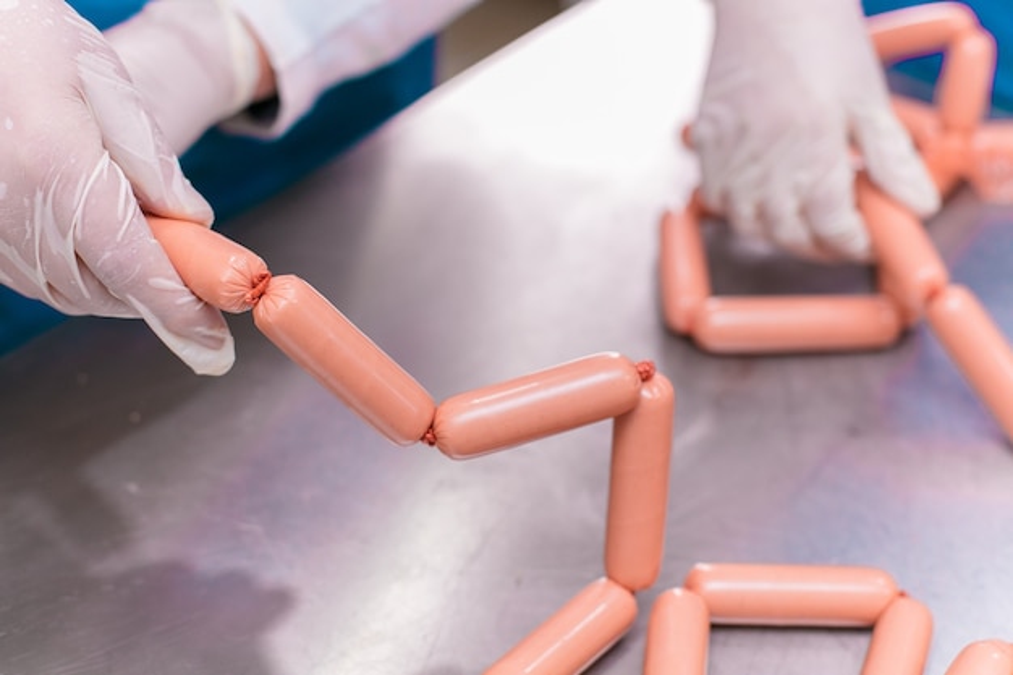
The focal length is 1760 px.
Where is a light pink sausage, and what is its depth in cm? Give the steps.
Location: (640, 488)
Opposite edges: (628, 588), (656, 373)
Size in pixels = sqrt((656 - 628)^2 + (588 - 373)^2) = 217 px
Real size ≈ 9.7 cm
Depth = focal length * real size / size in pixels = 1760 * 9.7 / 217 = 78.7 cm
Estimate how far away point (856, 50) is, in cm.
97.5
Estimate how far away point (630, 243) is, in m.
1.040
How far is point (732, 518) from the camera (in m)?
0.867
